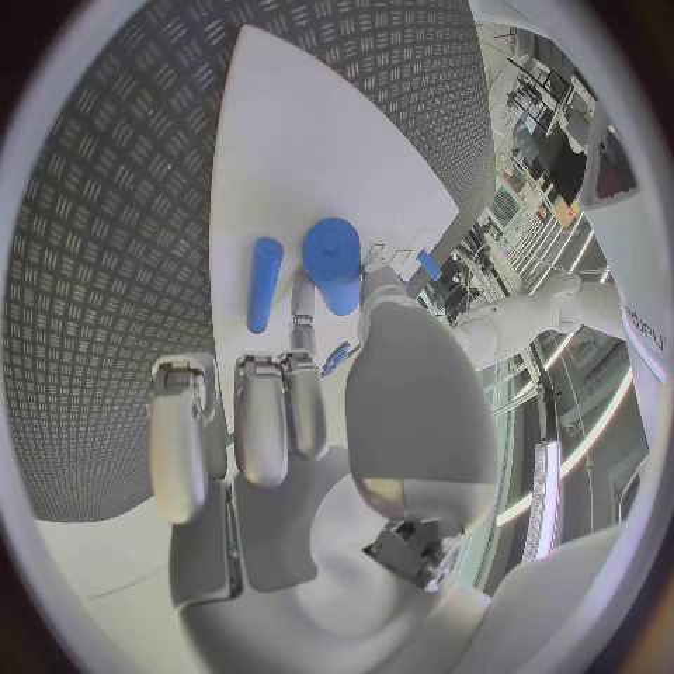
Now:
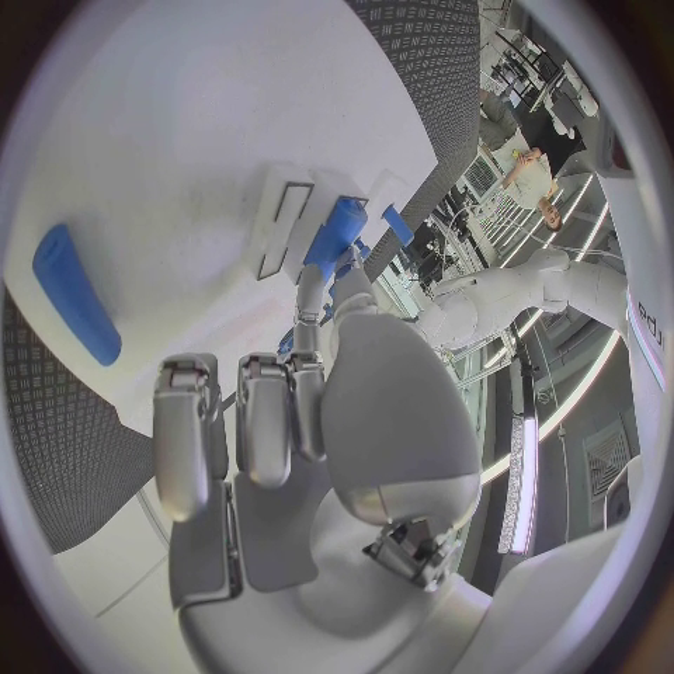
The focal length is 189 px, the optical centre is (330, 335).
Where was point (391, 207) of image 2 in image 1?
[423, 250]
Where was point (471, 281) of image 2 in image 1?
[491, 309]
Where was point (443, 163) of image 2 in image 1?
[463, 208]
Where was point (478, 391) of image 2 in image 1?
[505, 425]
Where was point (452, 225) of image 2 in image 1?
[476, 258]
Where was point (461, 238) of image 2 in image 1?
[484, 270]
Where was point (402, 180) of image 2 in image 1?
[431, 230]
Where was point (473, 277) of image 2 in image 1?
[494, 305]
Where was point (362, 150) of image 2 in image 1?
[403, 215]
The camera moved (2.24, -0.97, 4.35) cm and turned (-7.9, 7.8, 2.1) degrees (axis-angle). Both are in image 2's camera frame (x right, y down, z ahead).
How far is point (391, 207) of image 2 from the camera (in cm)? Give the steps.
Same point in image 1: (423, 250)
Lens distortion: too large to triangulate
Depth by eye ~ 21.5 cm
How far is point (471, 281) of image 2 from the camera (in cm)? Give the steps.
Same point in image 1: (491, 309)
Lens distortion: too large to triangulate
Depth by eye ~ 32.9 cm
